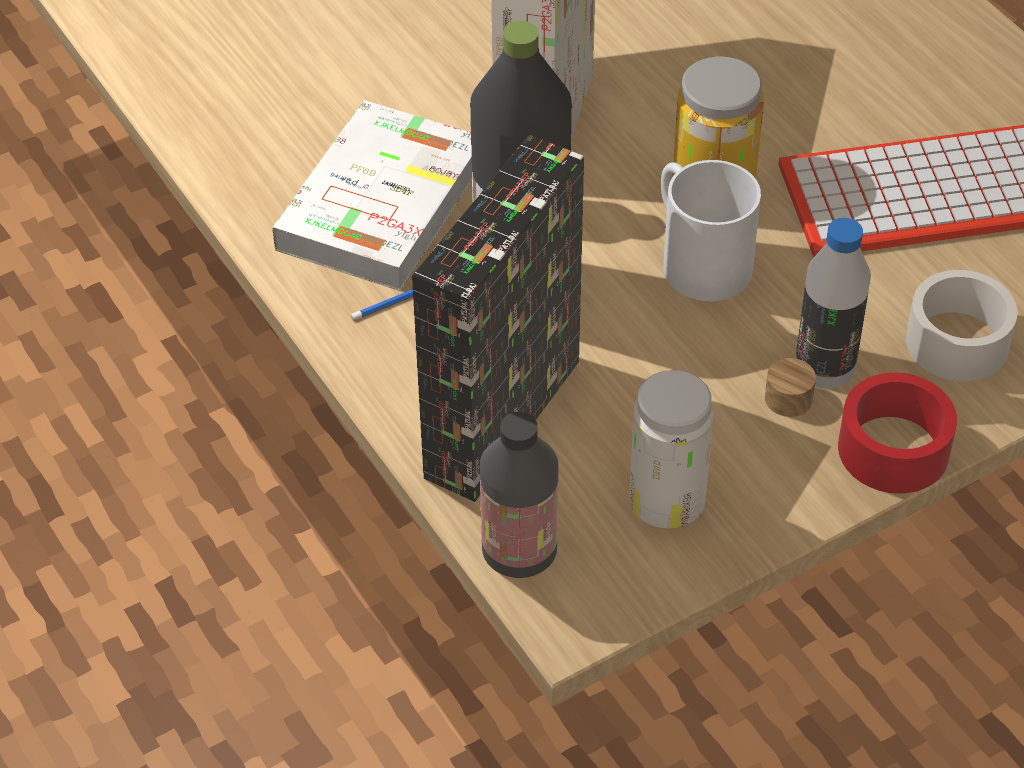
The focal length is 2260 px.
The camera sees the bottle seen at <834, 305> at a depth of 1.96 m.
The surface at <819, 174> appears at a camera distance of 2.20 m.
From the viewpoint of this photo, the jar seen at <719, 113> is 2.08 m away.
Along the camera's viewing axis, the surface at <708, 182> is 2.11 m out.
Checking the surface at <918, 76> against the surface at <823, 355>, the one with less depth is the surface at <823, 355>.
In the real scene, the bottle seen at <834, 305> and the jar seen at <719, 113> are separated by 0.23 m, point to point.
The camera depth at the surface at <841, 7> is 2.39 m.
